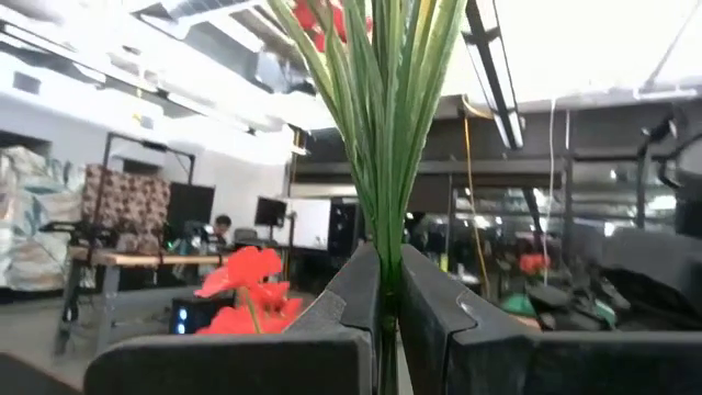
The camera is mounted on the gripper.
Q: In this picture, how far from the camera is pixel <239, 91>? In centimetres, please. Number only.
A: 427.3
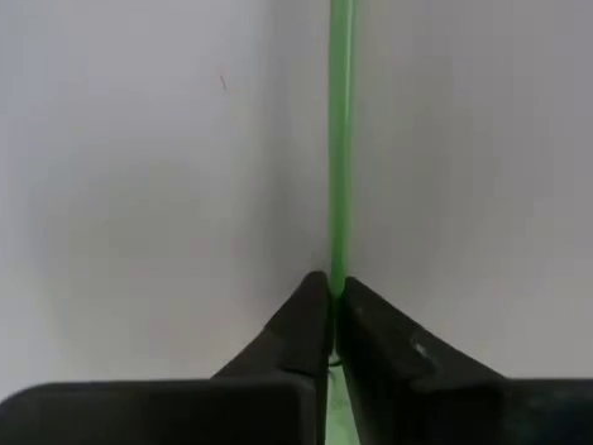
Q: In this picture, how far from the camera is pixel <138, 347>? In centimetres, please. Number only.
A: 11.2
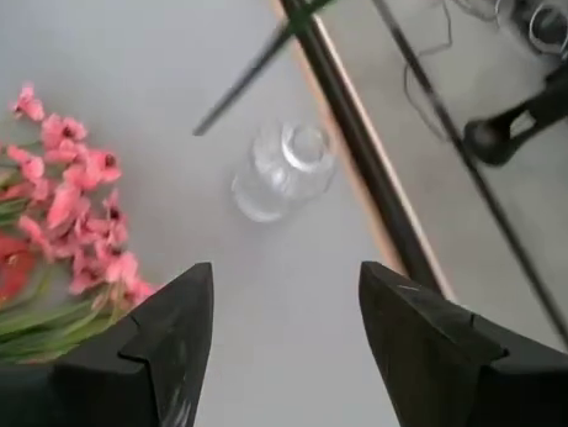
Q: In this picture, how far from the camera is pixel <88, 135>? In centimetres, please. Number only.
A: 33.7
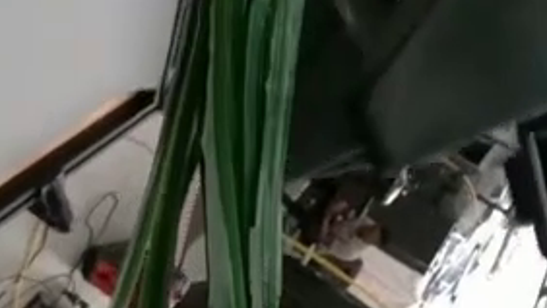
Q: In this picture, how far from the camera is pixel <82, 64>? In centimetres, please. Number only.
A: 50.9
